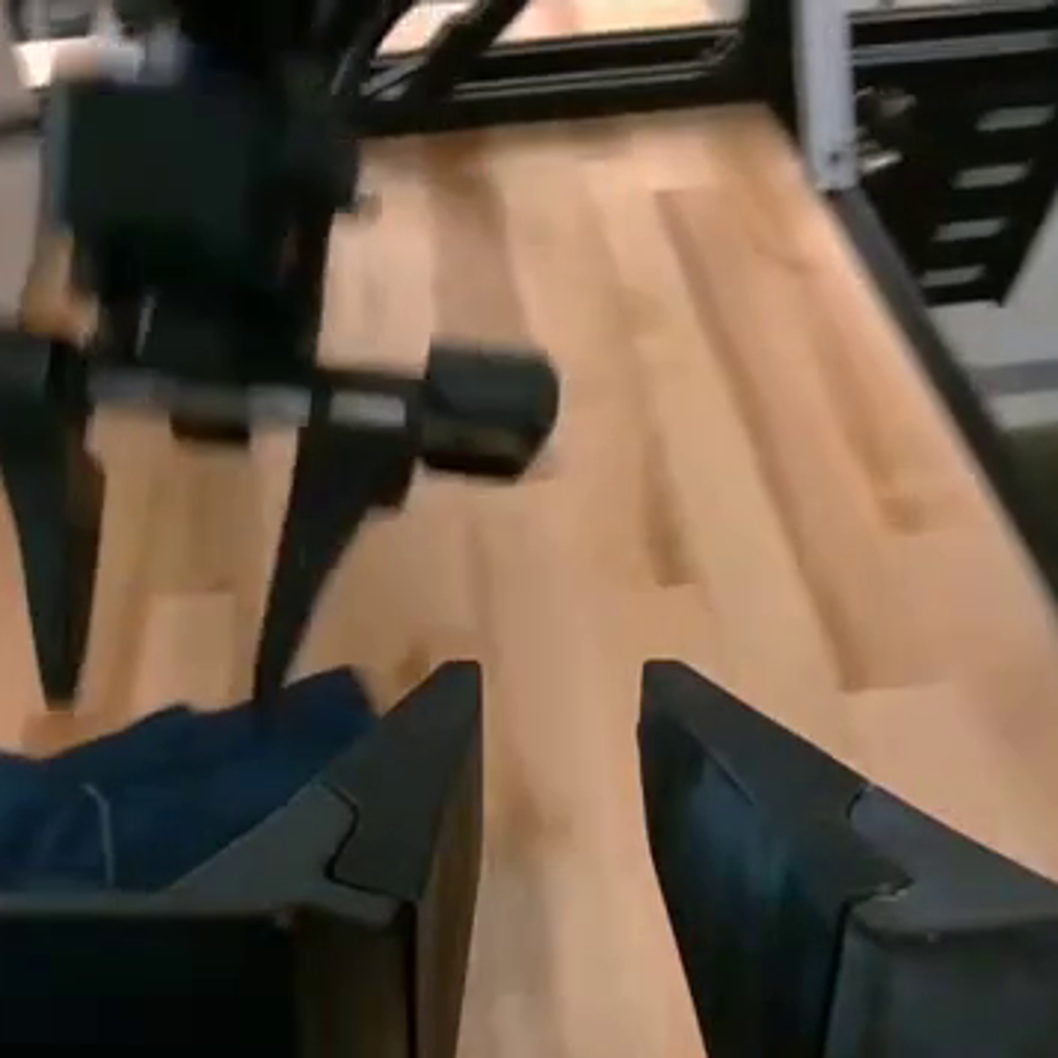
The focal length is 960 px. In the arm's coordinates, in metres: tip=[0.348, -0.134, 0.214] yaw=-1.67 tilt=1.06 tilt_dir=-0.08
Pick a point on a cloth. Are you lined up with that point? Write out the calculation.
Cloth: pixel (96, 816)
Where the gripper would land if lowered vertically: below the picture
Gap right in the picture ≈ -0.136 m
Gap up in the picture ≈ 0.069 m
Picture right, in the arm's axes = (cos(yaw), sin(yaw)) = (cos(-1.67), sin(-1.67)) = (-0.099, -0.995)
Picture up, in the arm's axes = (-sin(yaw), cos(yaw)) = (0.995, -0.099)
Move = gap right × picture right + gap up × picture up = -0.136 × (-0.099, -0.995) + 0.069 × (0.995, -0.099) = (0.082, 0.128) m
New position = tip + move = (0.348, -0.134) + (0.082, 0.128) = (0.430, -0.006) m
Distance to move = √(0.082² + 0.128²) = 0.152 m
Lined up (within 0.02 m)? 0.152 ≥ 0.02, so no
